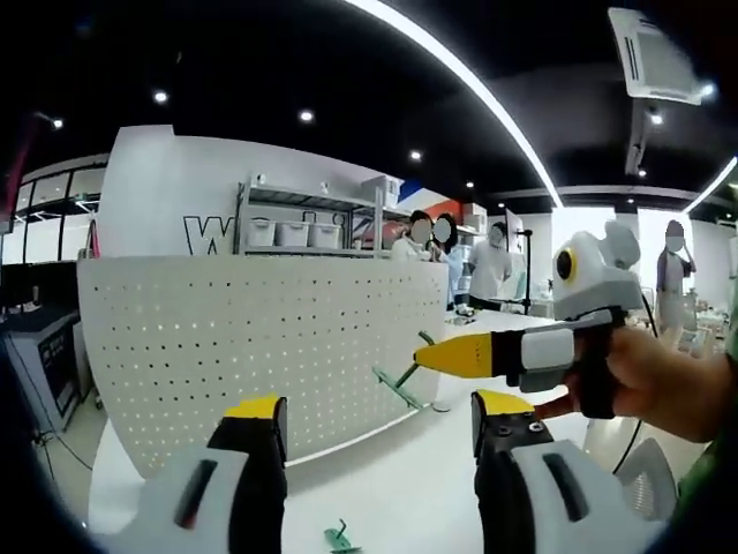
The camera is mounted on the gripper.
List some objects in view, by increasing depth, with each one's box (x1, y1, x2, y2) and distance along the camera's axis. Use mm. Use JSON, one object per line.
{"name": "white pegboard", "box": [78, 256, 447, 477], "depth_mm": 226}
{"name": "white storage bin", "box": [247, 218, 276, 247], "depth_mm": 1996}
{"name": "gray metal shelf", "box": [249, 186, 375, 211], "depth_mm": 2078}
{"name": "white storage bin", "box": [276, 222, 310, 247], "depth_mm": 2160}
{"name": "white storage bin", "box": [308, 223, 340, 249], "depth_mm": 2347}
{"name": "white storage bin", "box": [361, 175, 401, 208], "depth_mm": 2925}
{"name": "gray metal shelf", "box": [382, 208, 411, 222], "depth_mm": 3110}
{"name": "white storage bin", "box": [464, 214, 488, 234], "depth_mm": 4783}

